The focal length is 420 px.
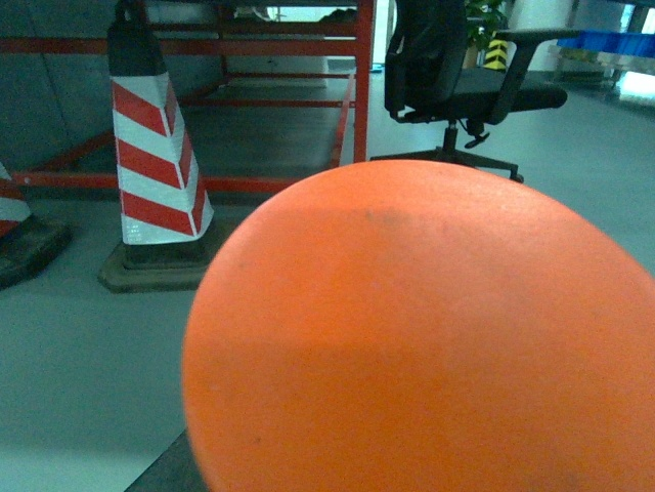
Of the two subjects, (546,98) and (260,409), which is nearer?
(260,409)

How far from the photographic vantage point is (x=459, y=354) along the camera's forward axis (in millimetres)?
63

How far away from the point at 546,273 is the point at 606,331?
0.013m

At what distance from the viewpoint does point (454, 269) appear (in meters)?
0.072

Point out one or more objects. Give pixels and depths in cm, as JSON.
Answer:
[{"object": "orange dome", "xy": [430, 339], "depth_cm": 6.4}]

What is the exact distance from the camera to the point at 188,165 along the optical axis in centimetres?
111.9

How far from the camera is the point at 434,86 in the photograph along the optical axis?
129.6 centimetres

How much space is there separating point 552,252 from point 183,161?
1.131 metres

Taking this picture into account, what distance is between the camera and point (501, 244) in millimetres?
76

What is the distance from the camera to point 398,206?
3.30 inches

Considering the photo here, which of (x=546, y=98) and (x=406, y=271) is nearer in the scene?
(x=406, y=271)

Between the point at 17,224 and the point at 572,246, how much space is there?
1.479 metres

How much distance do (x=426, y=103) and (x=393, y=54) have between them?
215 mm

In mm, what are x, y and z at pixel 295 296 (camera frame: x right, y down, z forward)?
(-7, 7, 70)

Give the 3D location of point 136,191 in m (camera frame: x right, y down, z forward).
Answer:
(-0.510, -0.167, 1.059)

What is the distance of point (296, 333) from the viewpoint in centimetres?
6.7

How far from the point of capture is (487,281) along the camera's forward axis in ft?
0.231

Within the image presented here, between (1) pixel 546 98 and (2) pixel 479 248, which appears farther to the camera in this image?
(1) pixel 546 98
